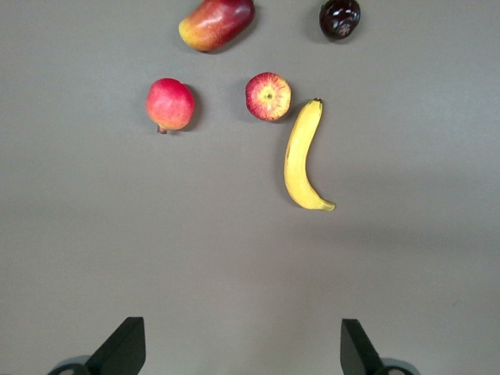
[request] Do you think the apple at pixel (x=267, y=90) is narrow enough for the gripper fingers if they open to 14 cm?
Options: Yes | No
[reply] Yes
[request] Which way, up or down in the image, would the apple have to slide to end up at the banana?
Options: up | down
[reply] down
